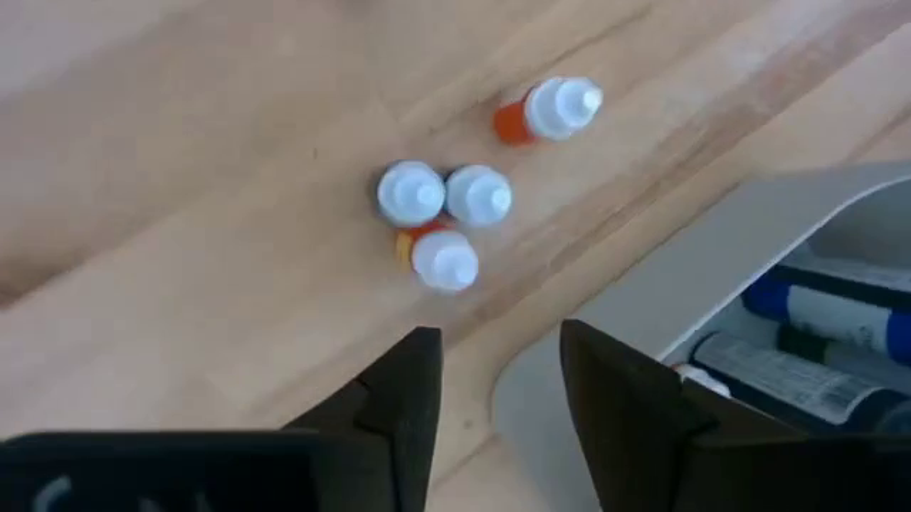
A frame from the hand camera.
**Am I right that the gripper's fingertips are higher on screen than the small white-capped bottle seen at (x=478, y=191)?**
No.

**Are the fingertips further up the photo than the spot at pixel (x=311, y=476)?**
Yes.

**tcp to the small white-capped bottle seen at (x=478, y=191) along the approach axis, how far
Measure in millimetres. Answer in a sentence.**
For the fingertips to be even with the small white-capped bottle seen at (x=478, y=191), the arm must advance 30 mm.

